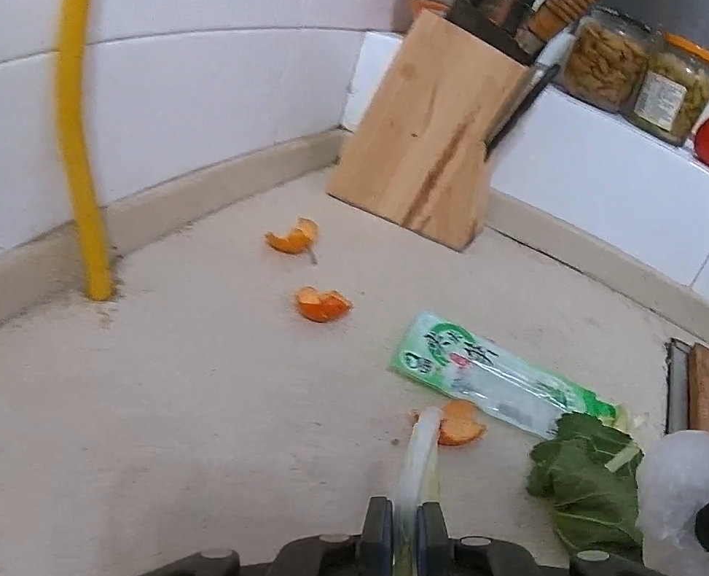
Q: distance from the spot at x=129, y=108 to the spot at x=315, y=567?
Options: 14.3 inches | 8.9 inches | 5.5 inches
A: 14.3 inches
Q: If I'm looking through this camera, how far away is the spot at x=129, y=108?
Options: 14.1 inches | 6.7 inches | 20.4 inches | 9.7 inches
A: 14.1 inches
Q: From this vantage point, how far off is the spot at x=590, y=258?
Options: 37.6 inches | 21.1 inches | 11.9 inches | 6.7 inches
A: 21.1 inches
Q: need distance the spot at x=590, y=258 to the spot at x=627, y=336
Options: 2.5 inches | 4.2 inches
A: 4.2 inches
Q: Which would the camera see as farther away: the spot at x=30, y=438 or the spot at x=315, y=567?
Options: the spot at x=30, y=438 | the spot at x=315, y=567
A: the spot at x=30, y=438
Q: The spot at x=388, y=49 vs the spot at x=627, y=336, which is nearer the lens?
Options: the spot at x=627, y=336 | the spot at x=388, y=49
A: the spot at x=627, y=336
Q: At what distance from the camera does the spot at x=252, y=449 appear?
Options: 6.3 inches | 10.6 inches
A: 10.6 inches
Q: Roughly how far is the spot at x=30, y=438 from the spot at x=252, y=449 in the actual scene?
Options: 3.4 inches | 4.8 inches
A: 4.8 inches
